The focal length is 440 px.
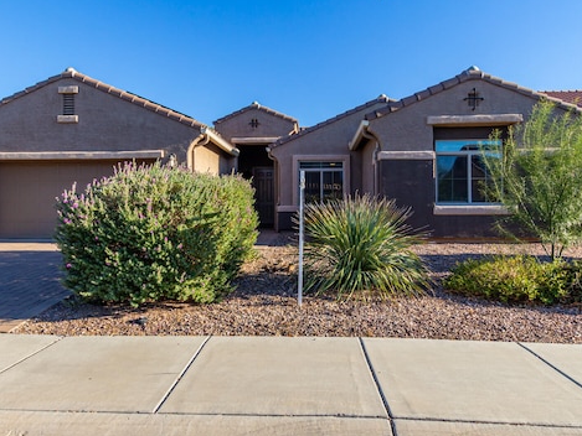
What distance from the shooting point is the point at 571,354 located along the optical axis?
4.57 m

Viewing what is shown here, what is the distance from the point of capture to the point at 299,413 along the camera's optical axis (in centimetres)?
332

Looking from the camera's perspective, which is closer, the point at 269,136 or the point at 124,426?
the point at 124,426

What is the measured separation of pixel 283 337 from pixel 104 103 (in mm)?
11242

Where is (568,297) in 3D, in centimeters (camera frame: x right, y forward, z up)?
(385, 620, -111)

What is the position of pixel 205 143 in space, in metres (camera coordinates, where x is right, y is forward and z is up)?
(-2.72, 13.67, 2.38)

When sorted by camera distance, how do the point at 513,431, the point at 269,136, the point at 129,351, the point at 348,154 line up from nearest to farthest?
the point at 513,431
the point at 129,351
the point at 348,154
the point at 269,136

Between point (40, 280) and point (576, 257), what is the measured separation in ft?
35.5

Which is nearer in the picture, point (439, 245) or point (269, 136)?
point (439, 245)

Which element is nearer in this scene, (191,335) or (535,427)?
(535,427)

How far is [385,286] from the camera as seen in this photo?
6.50 m

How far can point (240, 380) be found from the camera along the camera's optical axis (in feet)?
12.6

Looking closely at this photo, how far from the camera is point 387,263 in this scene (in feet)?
22.3

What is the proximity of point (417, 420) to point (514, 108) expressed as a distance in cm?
1113

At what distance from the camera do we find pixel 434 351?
4.63m

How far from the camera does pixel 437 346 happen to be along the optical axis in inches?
188

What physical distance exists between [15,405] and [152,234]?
2539 mm

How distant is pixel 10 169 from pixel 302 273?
12.4 m

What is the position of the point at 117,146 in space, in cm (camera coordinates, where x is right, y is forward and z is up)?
(-541, 1333, 222)

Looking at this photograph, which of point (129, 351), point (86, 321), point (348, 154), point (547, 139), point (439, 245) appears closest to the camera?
point (129, 351)

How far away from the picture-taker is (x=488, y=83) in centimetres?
1202

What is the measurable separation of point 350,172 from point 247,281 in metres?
9.04

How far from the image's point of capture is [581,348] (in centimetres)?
475
